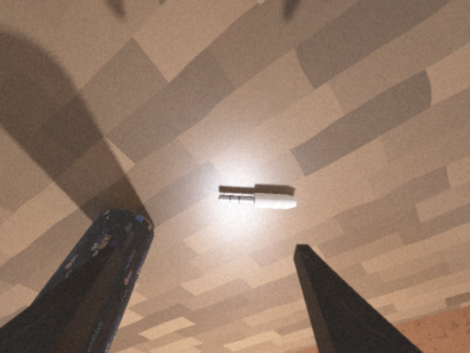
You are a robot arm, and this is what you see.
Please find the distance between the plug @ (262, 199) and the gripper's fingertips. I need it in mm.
92 millimeters

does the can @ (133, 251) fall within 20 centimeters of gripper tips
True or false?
true

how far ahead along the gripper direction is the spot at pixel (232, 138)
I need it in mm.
88 millimeters

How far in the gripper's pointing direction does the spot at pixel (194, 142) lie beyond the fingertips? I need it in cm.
8.8 centimeters

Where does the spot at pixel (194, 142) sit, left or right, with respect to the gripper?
left

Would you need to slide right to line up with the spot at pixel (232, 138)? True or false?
true

